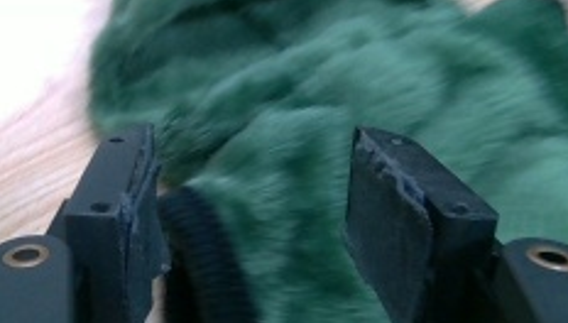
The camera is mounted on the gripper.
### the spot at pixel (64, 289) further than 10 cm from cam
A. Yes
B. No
B

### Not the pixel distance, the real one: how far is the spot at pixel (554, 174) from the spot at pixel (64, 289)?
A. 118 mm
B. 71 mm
A

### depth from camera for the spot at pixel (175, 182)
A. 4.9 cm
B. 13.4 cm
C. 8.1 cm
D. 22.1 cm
B

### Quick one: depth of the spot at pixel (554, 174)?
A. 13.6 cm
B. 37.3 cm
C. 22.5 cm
A

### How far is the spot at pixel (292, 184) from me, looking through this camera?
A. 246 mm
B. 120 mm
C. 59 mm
B

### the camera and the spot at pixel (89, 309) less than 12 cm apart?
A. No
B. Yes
B

